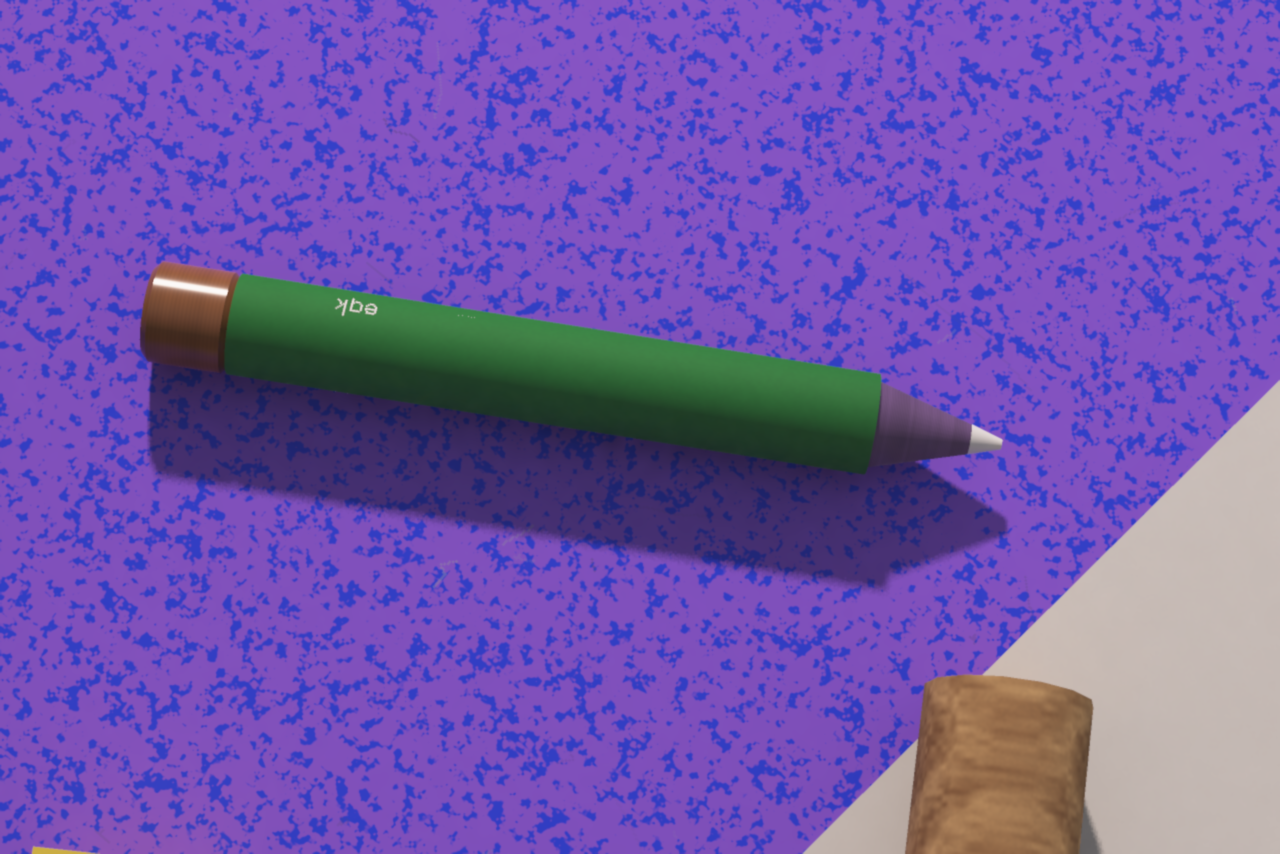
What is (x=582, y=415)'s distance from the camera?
1.422ft

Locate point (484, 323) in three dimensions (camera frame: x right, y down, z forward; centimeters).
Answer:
(-2.3, -1.6, 43.4)

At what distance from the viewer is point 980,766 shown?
0.407m

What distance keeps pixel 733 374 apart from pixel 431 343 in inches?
1.79

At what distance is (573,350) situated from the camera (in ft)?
1.418

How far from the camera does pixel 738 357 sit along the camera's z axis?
435 mm

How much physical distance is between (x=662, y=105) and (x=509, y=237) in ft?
0.109

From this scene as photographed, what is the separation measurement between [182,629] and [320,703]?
2.4 cm

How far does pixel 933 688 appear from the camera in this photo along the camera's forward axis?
0.418 meters

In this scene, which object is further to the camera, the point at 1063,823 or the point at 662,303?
the point at 662,303

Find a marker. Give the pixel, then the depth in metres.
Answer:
[541,372], 0.431 metres

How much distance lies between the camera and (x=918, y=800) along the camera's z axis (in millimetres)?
414

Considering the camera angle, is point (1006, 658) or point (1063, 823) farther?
point (1006, 658)

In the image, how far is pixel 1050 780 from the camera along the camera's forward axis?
40.8cm

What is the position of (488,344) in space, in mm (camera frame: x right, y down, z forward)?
(-23, -12, 432)

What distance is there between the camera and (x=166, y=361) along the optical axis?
436 mm

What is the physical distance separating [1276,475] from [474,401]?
0.410ft
